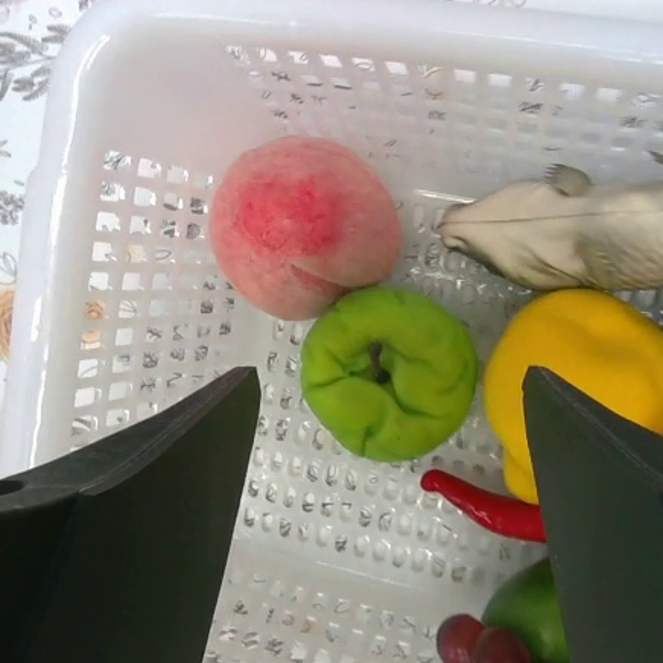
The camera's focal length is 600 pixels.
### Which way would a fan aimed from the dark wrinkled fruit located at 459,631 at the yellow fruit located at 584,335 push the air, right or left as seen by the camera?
right

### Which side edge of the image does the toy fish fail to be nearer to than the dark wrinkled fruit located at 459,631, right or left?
left

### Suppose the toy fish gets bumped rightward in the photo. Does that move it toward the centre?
no

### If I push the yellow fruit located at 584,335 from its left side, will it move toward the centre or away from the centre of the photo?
away from the centre

